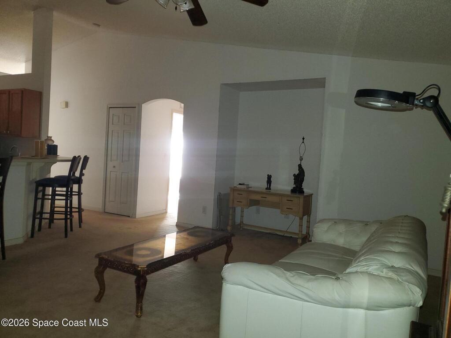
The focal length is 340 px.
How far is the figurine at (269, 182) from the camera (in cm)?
557.6
